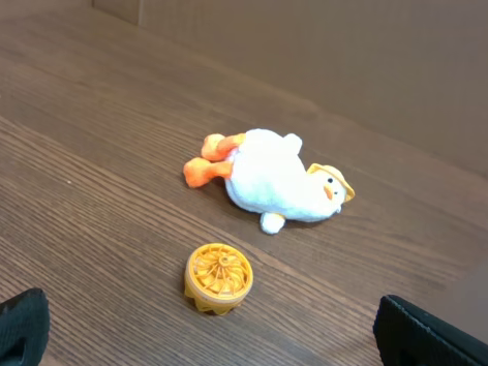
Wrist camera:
Is my hand nearer to the yellow round toy or to the white plush duck?
=> The yellow round toy
